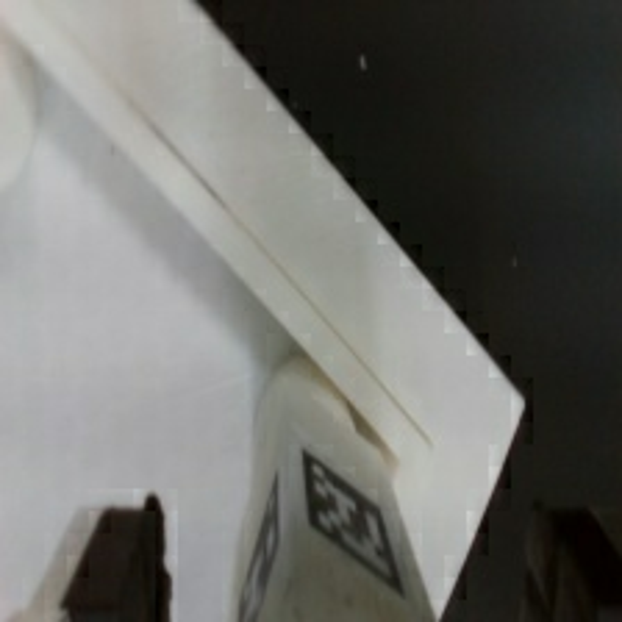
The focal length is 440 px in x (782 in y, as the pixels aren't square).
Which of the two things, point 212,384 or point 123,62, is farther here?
point 212,384

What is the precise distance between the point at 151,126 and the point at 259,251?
0.104 feet

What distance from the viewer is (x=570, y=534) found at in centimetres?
7.6

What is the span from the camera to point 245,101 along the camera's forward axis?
0.360ft

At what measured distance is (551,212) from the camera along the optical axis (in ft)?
0.491

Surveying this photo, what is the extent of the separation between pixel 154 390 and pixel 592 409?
153mm

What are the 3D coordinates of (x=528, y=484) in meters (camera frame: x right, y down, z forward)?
(0.077, 0.036, 0.159)

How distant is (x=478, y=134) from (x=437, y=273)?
0.029 m

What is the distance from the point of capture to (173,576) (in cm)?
15.0

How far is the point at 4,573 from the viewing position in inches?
5.68

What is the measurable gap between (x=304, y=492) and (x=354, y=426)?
0.048 meters

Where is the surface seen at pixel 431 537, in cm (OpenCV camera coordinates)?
(3.4, 3.8, 12.7)

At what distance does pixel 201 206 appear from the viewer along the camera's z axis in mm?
112

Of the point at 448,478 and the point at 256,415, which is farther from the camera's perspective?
the point at 256,415

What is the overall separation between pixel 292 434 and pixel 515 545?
0.345 feet

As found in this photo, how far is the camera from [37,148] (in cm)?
13.2

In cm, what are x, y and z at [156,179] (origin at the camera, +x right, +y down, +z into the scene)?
(-4.0, -1.8, 11.0)

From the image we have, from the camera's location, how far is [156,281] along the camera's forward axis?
0.139 m

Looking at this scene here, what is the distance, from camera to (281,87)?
0.452ft

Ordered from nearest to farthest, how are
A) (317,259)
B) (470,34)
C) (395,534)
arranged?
1. (395,534)
2. (317,259)
3. (470,34)

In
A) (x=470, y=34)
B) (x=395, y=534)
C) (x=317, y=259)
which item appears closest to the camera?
(x=395, y=534)

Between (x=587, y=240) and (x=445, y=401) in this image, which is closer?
(x=445, y=401)

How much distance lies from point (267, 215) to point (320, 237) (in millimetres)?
14
